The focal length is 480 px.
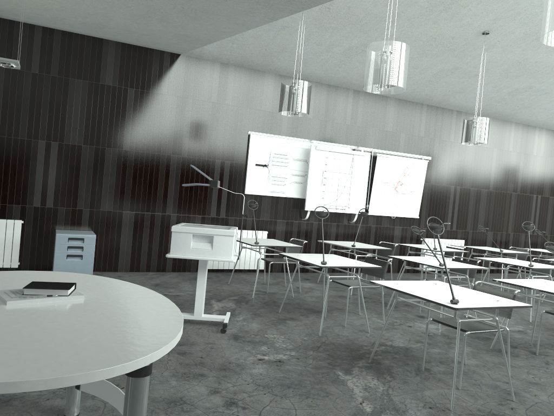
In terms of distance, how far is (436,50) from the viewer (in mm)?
7373

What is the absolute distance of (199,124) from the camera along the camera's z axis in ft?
23.9

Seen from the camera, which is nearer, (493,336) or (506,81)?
(493,336)

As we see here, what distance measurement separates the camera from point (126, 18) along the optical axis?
4.99m

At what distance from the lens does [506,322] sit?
221 inches

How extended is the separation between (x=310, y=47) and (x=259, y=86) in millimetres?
1049

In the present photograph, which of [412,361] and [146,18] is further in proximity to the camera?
[146,18]

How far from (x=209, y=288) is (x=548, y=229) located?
8.47m

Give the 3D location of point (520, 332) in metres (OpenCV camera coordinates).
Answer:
(2.63, 1.34, 5.17)

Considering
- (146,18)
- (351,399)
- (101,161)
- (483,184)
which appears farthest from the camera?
(483,184)

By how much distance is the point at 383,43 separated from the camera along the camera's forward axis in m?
4.01

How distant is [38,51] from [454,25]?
570 centimetres

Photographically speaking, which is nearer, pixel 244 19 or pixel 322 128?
pixel 244 19

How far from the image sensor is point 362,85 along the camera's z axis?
836 cm

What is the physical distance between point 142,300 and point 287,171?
5946 mm

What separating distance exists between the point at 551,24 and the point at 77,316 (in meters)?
2.76

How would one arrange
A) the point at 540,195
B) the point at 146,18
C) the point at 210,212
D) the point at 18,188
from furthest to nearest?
the point at 540,195
the point at 210,212
the point at 18,188
the point at 146,18

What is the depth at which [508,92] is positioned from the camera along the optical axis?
8.87 m

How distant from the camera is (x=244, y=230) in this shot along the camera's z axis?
7.61 m

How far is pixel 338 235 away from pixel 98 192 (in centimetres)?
405

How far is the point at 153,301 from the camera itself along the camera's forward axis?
2.12 meters

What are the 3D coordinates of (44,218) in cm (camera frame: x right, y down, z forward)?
(-312, 13, 644)

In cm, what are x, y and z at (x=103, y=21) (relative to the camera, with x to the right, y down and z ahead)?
(-195, -209, 538)
